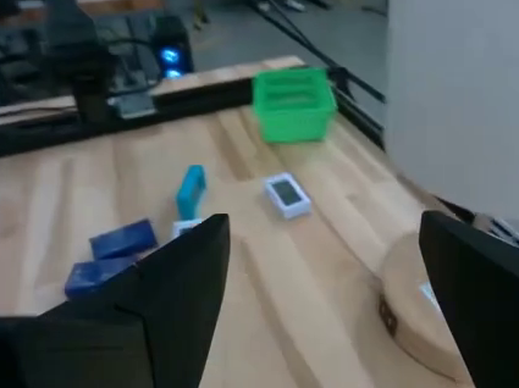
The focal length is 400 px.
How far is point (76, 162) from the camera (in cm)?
55.6
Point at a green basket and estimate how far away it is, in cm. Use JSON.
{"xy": [297, 92], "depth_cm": 67.2}
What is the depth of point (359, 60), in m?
2.946
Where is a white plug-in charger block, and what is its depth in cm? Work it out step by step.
Pixel: (287, 194)
Opposite edges: (274, 205), (300, 186)
Size in pixels = √((300 − 274)² + (205 − 186)²) = 32 px
True size ≈ 3.9 cm
Distance = focal length × true size / size in pixels = 400 × 3.9 / 32 = 48.8 cm
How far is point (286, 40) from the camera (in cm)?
336.4
